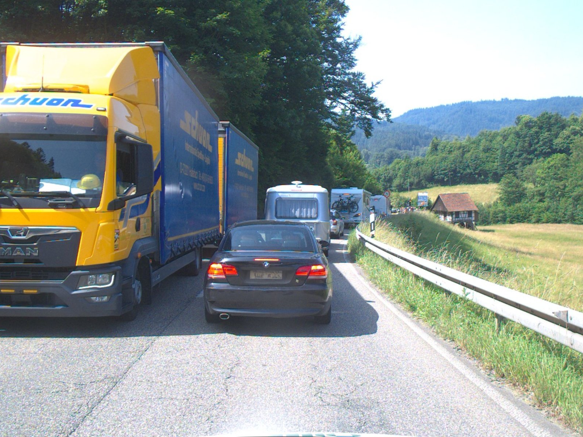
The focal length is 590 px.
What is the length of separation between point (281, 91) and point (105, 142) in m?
43.2

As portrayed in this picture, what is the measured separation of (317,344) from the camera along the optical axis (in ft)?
23.0

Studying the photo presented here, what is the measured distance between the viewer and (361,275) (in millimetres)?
13990

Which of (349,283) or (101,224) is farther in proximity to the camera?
(349,283)

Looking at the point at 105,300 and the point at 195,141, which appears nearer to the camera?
the point at 105,300

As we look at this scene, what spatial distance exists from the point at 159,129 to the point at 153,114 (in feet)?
0.79

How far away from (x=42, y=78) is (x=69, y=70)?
1.34ft

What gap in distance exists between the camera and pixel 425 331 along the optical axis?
7688 millimetres

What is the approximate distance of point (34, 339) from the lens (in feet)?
23.1

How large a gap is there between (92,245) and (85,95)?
2.09 meters

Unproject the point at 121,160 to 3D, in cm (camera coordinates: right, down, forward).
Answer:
(-220, -71, 758)

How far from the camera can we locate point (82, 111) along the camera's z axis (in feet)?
25.6

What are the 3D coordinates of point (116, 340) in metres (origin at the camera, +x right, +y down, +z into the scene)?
(-2.07, 1.37, 6.94)

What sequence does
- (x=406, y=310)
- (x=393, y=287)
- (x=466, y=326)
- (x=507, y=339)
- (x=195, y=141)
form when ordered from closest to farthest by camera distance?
(x=507, y=339), (x=466, y=326), (x=406, y=310), (x=393, y=287), (x=195, y=141)

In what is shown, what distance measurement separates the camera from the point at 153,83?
9.39 m

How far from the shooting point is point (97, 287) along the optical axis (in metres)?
7.45

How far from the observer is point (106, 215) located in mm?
7405

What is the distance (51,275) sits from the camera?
7.42 metres

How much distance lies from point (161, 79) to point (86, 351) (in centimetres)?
466

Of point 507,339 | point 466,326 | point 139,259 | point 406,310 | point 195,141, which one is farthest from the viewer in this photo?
point 195,141

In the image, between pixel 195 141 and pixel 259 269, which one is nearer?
pixel 259 269

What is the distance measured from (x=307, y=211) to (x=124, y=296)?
10.2m

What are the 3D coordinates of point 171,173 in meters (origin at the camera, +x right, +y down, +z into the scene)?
(-2.01, -0.72, 9.81)
